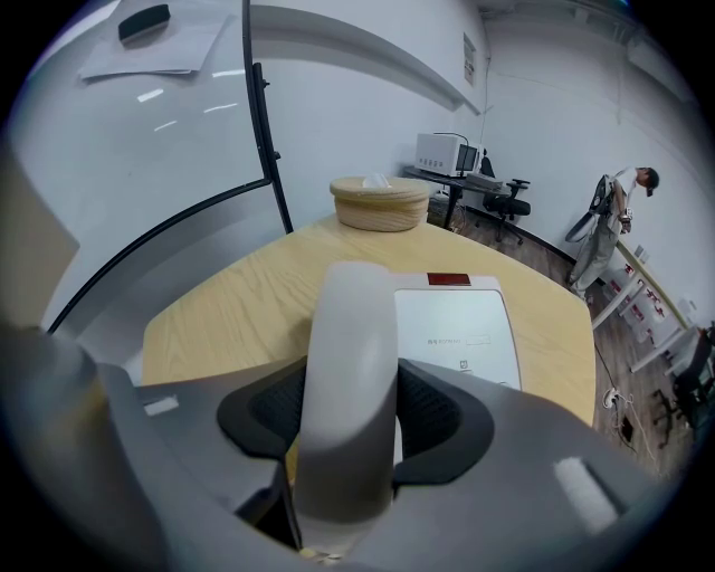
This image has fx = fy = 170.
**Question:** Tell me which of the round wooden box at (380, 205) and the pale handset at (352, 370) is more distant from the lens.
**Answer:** The round wooden box

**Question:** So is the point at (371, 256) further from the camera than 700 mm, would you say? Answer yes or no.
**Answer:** No

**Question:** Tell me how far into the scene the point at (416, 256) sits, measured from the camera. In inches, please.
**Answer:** 10.9 in

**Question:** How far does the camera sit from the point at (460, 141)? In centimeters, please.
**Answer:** 70.6 cm

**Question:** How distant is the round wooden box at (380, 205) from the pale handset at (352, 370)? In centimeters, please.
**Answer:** 29.3 cm

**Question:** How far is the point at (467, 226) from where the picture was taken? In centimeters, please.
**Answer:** 191.1 cm

